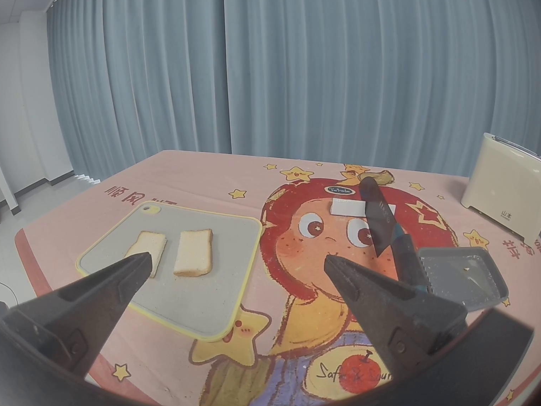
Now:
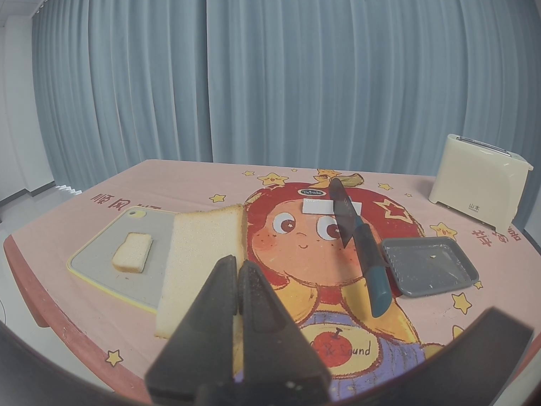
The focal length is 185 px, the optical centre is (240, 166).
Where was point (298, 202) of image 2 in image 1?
[325, 201]
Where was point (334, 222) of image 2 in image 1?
[366, 226]
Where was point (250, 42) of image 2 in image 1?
[270, 28]
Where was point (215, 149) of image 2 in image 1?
[233, 140]
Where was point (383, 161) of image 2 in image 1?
[409, 157]
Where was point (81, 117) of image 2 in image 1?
[99, 108]
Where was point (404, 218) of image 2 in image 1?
[437, 224]
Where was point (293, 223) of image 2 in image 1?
[321, 225]
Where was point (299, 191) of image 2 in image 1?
[326, 188]
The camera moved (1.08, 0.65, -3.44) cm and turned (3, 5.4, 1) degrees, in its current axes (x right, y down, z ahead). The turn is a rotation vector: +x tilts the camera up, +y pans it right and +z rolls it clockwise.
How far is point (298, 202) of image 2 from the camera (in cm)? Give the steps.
In image 1: (325, 201)
Lens distortion: too large to triangulate
Depth by eye ≈ 38.0 cm
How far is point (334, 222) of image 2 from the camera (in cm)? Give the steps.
In image 1: (366, 226)
Lens distortion: too large to triangulate
Depth by eye ≈ 30.5 cm
